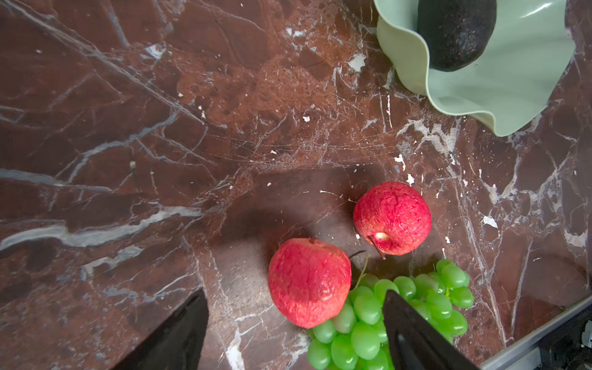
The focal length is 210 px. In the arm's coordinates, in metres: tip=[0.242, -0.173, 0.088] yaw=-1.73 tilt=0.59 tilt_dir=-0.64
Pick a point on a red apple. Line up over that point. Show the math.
Red apple: at (309, 266)
Spot straight below the gripper: (271, 269)
Offset right in the image ≈ 0.021 m
Offset up in the image ≈ 0.004 m
Image right, in the arm's axes = (cos(yaw), sin(yaw)) = (cos(-1.73), sin(-1.73)) = (-0.159, -0.987)
Image up, in the arm's axes = (-sin(yaw), cos(yaw)) = (0.987, -0.159)
Move = offset right * image right + offset up * image up = 0.021 * (-0.159, -0.987) + 0.004 * (0.987, -0.159) = (0.001, -0.021) m
Target = tip + move = (0.242, -0.173) + (0.001, -0.021) = (0.243, -0.194) m
Distance to move = sqrt(0.001^2 + (-0.021)^2) = 0.021 m
Lined up to begin with (within 0.02 m)? 0.021 >= 0.02, so no
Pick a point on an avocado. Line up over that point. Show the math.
Avocado: at (455, 23)
Spot straight below the gripper: (271, 269)
Offset right in the image ≈ 0.158 m
Offset up in the image ≈ 0.184 m
Image right, in the arm's axes = (cos(yaw), sin(yaw)) = (cos(-1.73), sin(-1.73)) = (-0.159, -0.987)
Image up, in the arm's axes = (-sin(yaw), cos(yaw)) = (0.987, -0.159)
Move = offset right * image right + offset up * image up = 0.158 * (-0.159, -0.987) + 0.184 * (0.987, -0.159) = (0.156, -0.185) m
Target = tip + move = (0.242, -0.173) + (0.156, -0.185) = (0.398, -0.358) m
Distance to move = sqrt(0.156^2 + (-0.185)^2) = 0.242 m
Lined up to begin with (within 0.02 m)? 0.242 >= 0.02, so no
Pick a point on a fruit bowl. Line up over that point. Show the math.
Fruit bowl: at (500, 90)
Spot straight below the gripper: (271, 269)
Offset right in the image ≈ 0.240 m
Offset up in the image ≈ 0.146 m
Image right, in the arm's axes = (cos(yaw), sin(yaw)) = (cos(-1.73), sin(-1.73)) = (-0.159, -0.987)
Image up, in the arm's axes = (-sin(yaw), cos(yaw)) = (0.987, -0.159)
Move = offset right * image right + offset up * image up = 0.240 * (-0.159, -0.987) + 0.146 * (0.987, -0.159) = (0.106, -0.260) m
Target = tip + move = (0.242, -0.173) + (0.106, -0.260) = (0.348, -0.433) m
Distance to move = sqrt(0.106^2 + (-0.260)^2) = 0.281 m
Lined up to begin with (within 0.02 m)? 0.281 >= 0.02, so no
